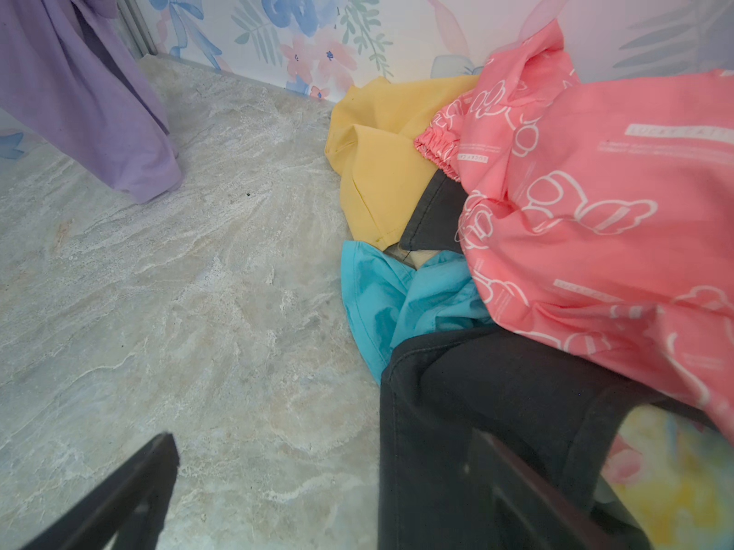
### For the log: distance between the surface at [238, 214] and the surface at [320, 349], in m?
That's roughly 0.219 m.

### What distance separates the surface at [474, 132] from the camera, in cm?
Close to 30.4 cm.

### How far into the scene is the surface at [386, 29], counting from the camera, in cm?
That's 45.2 cm.

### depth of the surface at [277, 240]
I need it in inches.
15.8 in.

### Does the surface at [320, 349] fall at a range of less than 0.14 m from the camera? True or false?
False

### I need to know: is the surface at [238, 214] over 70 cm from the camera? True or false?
False

